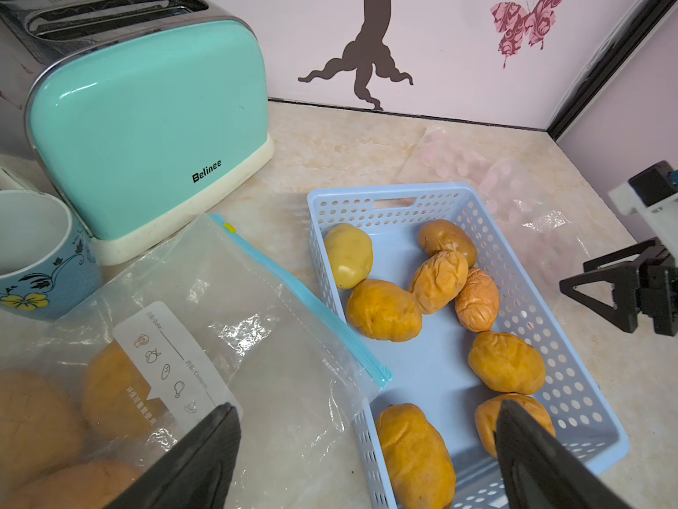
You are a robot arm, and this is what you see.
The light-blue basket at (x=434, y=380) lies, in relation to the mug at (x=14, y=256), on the right side of it in the image.
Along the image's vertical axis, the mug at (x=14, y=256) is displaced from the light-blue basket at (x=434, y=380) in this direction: up.
